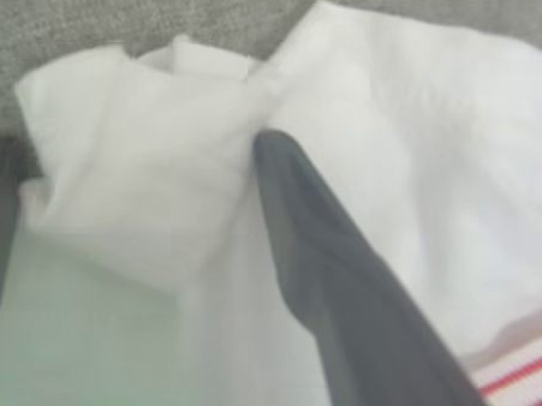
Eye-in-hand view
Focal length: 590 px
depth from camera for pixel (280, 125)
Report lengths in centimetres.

10.9

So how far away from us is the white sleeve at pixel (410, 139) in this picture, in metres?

0.120

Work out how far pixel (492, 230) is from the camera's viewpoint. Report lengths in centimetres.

12.5

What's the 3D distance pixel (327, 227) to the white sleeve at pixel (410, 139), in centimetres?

4.3

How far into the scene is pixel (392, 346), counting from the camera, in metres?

0.072

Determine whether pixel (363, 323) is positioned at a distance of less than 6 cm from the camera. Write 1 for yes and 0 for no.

0

